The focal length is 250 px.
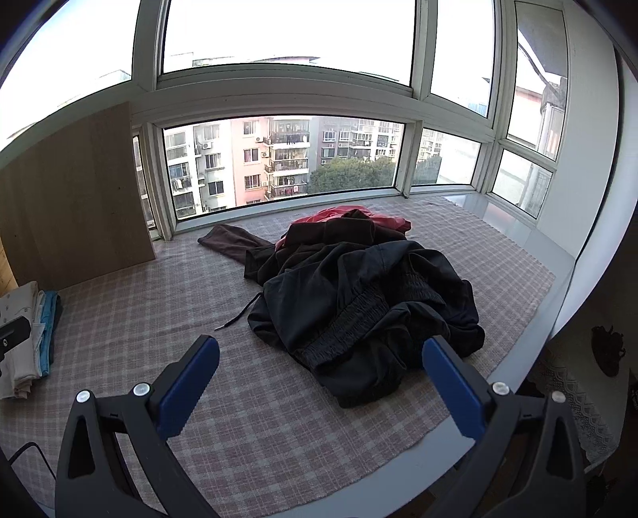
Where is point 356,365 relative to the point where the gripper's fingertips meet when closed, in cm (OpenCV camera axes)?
(4.9, 10.2, 18.8)

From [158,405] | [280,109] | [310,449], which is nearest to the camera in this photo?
[158,405]

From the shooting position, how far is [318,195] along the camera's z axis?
86.0cm

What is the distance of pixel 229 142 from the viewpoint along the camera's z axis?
0.615 metres

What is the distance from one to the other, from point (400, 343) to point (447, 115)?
98.2cm

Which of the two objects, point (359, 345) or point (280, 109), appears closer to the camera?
point (359, 345)

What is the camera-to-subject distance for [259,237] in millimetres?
651

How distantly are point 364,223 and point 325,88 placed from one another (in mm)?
455

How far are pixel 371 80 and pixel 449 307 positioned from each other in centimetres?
74.2

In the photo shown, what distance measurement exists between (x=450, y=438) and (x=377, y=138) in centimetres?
93.5

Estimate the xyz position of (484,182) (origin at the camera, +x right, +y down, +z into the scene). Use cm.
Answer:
(102.4, -51.9, 121.9)

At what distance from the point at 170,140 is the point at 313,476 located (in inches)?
31.08

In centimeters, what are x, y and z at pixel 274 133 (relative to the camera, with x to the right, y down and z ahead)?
(-13.9, -40.0, 66.1)

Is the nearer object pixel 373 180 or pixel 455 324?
pixel 455 324

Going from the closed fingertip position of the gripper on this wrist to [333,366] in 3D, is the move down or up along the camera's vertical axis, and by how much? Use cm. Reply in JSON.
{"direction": "down", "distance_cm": 10.4}

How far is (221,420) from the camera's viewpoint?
0.277 metres

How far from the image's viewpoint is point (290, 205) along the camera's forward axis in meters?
0.794

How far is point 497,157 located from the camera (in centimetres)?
109.6

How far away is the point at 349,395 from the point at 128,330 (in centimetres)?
43.0

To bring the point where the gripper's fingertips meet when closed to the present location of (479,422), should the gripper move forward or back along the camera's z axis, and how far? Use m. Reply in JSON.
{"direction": "back", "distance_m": 0.075}

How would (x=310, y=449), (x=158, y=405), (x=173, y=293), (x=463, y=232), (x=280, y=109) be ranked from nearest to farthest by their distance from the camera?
1. (x=158, y=405)
2. (x=310, y=449)
3. (x=173, y=293)
4. (x=280, y=109)
5. (x=463, y=232)

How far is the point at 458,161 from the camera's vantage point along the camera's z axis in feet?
3.592

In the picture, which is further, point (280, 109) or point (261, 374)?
point (280, 109)

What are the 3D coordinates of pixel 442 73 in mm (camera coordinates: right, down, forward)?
(523, -823, 712)

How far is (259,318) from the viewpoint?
16.16 inches

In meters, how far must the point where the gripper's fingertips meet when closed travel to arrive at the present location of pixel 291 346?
0.244

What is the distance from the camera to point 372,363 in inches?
12.47
